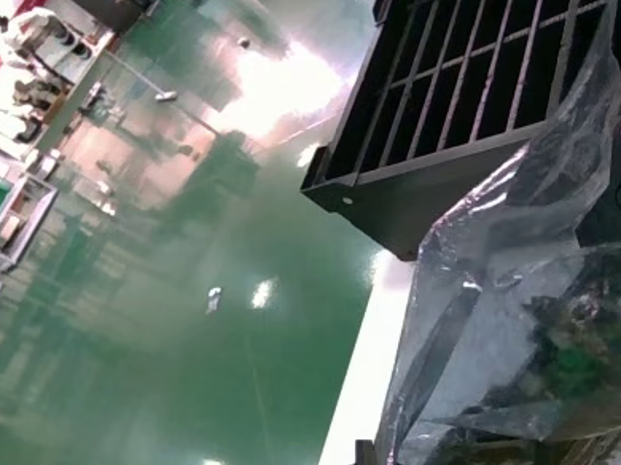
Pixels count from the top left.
The camera sees the point at (64,77) at a depth of 4.35 meters.
Depth-wise, of the point at (233,172) and the point at (70,155), the nearer is the point at (233,172).
The camera depth at the point at (169,136) is 4.90 meters.
The distance from the camera to the point at (362,34) is 3.31 meters.
Between the point at (222,101) and the point at (357,96), the lens is nearest to the point at (357,96).
